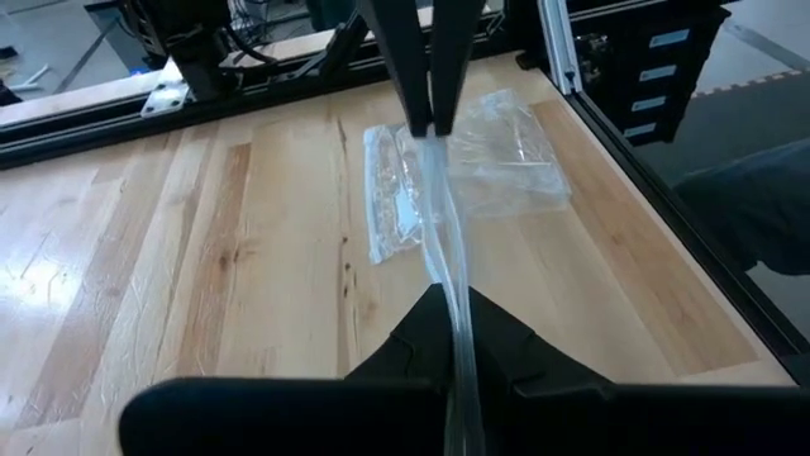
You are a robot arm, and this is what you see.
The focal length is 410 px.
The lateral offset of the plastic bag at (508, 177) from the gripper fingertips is seven centimetres to the right.
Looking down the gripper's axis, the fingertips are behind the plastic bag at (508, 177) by twenty-four centimetres.
